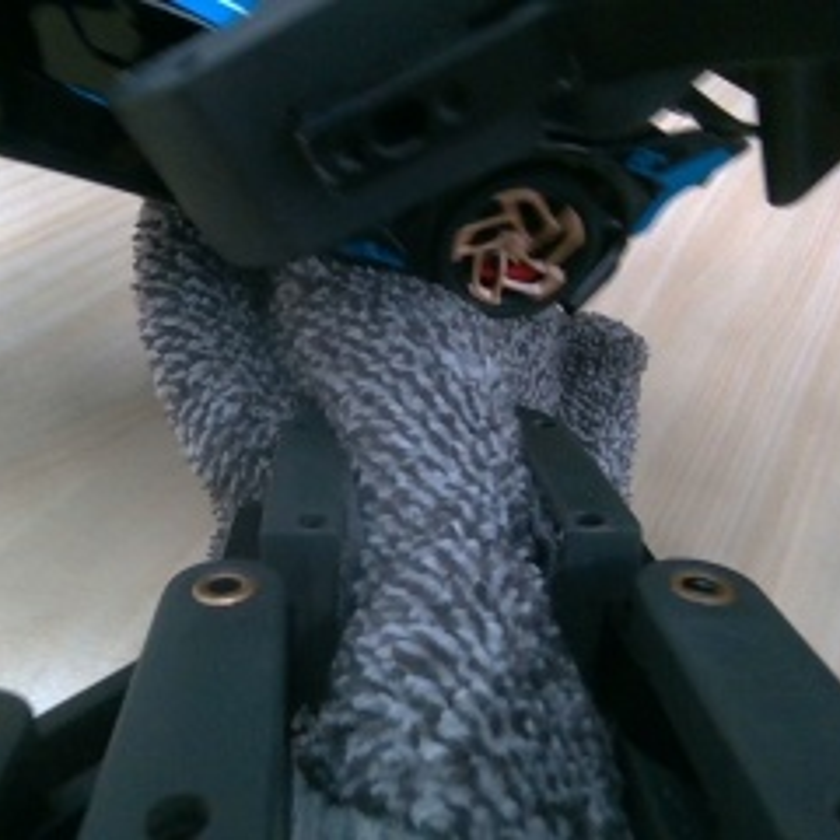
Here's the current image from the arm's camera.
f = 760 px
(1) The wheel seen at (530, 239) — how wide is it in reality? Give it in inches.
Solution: 0.7 in.
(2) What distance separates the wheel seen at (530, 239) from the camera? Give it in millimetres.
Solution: 96 mm.
